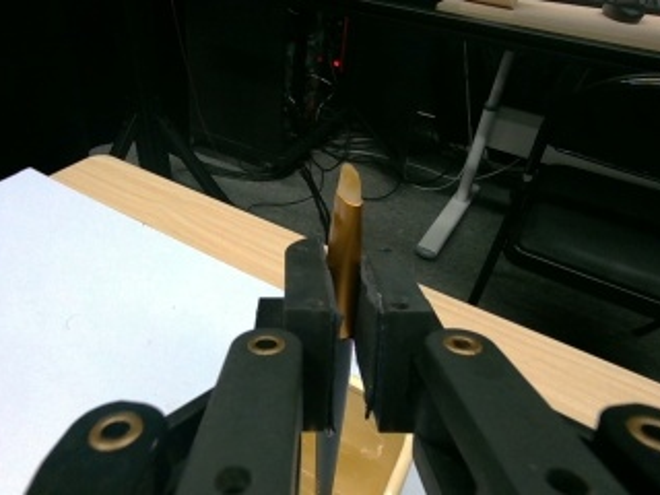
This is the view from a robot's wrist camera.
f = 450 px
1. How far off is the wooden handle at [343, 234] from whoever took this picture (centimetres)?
roughly 9.4 centimetres
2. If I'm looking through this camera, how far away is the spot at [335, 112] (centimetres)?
roughly 203.4 centimetres
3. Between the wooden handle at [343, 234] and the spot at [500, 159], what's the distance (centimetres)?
roughly 184.5 centimetres
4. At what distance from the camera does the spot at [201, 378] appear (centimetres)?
roughly 33.6 centimetres
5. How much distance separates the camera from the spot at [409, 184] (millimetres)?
roughly 1847 millimetres
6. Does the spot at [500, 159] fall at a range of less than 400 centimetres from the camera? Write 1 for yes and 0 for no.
1
